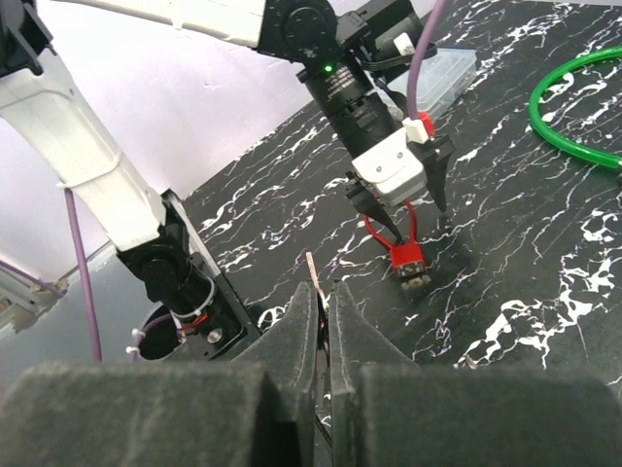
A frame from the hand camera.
Prompt: am i right that the point at 57,358 is further from camera than the point at 550,192
Response: yes

Prompt: If I'm looking through this camera, how far away is the point at 340,310, in inches? Round it.
Response: 4 in

Prompt: Measure how far the point at 57,358 and the point at 550,192 are from each other. [inches] Round it.
Response: 28 in

Prompt: the depth at the point at 521,51, in inches? Round it.
Response: 25 in

Prompt: I'd like the distance from the camera to the point at 156,273. [inches] Round it.
Response: 19 in

Prompt: i need the depth for the point at 364,241
[inches] Round it.
Response: 21 in

